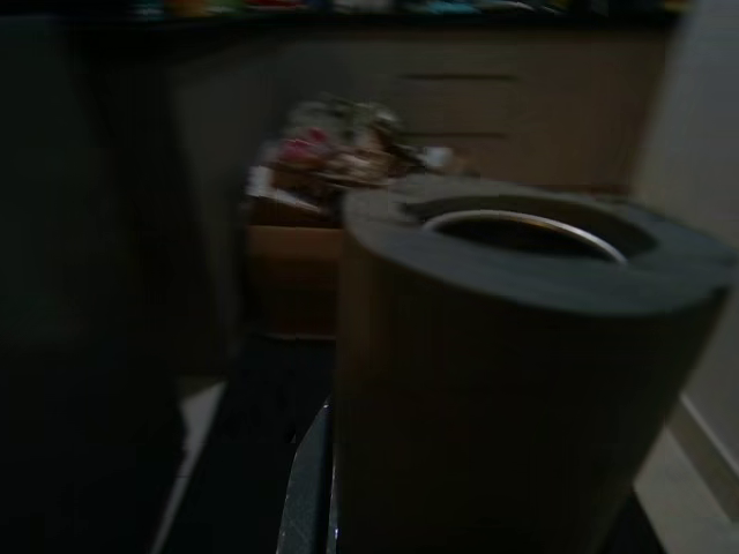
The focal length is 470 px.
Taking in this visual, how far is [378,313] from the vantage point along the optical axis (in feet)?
0.24

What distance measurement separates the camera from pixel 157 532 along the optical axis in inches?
32.60

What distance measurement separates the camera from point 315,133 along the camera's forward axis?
130.3cm

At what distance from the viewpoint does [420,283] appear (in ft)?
0.22

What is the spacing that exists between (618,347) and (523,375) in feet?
0.04

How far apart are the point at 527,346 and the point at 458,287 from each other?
1.2 centimetres

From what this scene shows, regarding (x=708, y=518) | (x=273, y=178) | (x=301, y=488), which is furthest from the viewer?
(x=273, y=178)

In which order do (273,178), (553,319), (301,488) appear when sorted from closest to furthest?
(553,319)
(301,488)
(273,178)

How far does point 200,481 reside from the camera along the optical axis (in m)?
0.91

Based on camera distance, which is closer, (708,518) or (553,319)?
(553,319)

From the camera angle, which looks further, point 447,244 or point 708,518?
point 708,518

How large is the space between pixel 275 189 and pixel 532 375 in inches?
46.74

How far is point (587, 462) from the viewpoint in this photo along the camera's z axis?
7.1 cm

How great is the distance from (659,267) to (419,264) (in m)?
0.04

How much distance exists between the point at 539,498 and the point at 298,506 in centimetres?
4.0

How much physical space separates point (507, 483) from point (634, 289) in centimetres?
3.5

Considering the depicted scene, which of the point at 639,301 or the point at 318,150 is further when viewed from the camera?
the point at 318,150

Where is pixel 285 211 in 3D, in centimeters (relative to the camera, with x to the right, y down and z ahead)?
(-20.9, -14.4, 117.6)

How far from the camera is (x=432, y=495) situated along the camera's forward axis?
0.08 meters

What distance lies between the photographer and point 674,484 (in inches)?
35.35

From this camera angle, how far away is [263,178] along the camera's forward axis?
1.23 metres

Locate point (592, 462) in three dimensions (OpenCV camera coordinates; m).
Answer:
(0.034, 0.029, 0.071)

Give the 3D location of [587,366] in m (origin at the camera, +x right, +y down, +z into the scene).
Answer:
(0.030, 0.013, 0.063)
